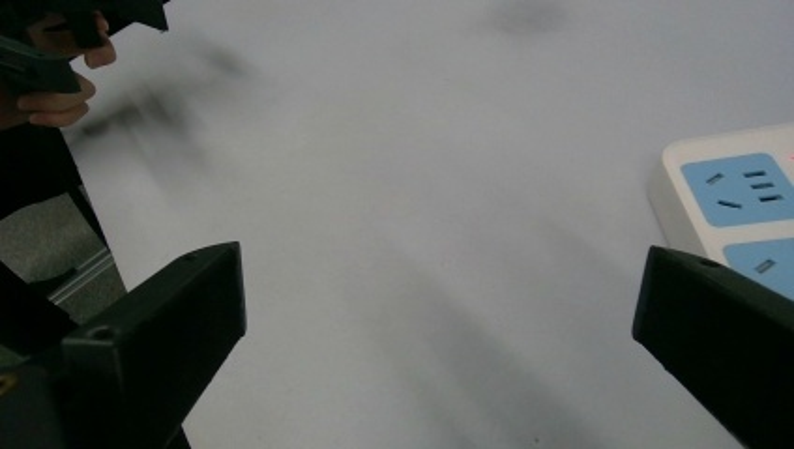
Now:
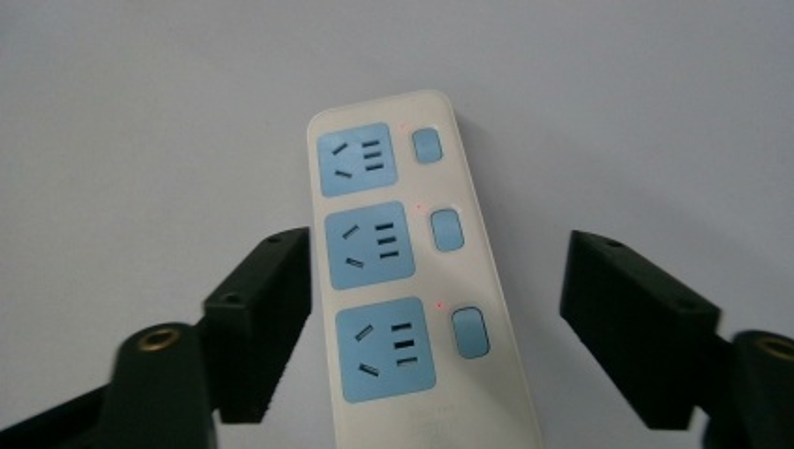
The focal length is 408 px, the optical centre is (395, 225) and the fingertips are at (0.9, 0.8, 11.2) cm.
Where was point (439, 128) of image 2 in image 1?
out of view
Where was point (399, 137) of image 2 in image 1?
[791, 167]
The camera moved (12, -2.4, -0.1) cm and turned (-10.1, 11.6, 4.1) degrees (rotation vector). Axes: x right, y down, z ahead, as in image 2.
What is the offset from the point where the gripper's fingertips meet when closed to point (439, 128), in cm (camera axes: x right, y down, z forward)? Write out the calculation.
Match in image 1: out of view, so can't triangulate
Estimated depth ≈ 18.5 cm
Right of the camera = (x - centre x) * depth / focal length = (439 - 395) * 18.5 / 408 = 2.0 cm
Down from the camera = (y - centre y) * depth / focal length = (128 - 225) * 18.5 / 408 = -4.4 cm
Offset = (right, down, depth) - fingertips = (2.0, -4.4, 18.5) - (0.9, 0.8, 11.2) = (1.1, -5.2, 7.3) cm
Would closing now pinch that exact spot? no
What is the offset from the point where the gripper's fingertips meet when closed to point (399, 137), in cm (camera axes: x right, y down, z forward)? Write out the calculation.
Match in image 1: (791, 167)
Lens distortion: small
With the camera's turn undone = (791, 167) rotated by (10.1, -11.6, -4.1) degrees = (661, 83)
Shift in x = 661 - 399 = 262 px
Pixels from centre = 661 - 395 = 266 px
Depth = (focal length * move right - pixels from centre * move ahead) / shift = (408 * 12 - 266 * (-0.1)) / 262 = (4896 - (-26.6)) / 262 = 4922.6 / 262 = 18.8 cm
Right of the camera = (x - centre x) * depth / focal length = (399 - 395) * 18.8 / 408 = 0.2 cm
Down from the camera = (y - centre y) * depth / focal length = (137 - 225) * 18.8 / 408 = -4.1 cm
Offset = (right, down, depth) - fingertips = (0.2, -4.1, 18.8) - (0.9, 0.8, 11.2) = (-0.7, -4.9, 7.6) cm
Would closing now pinch that exact spot? no
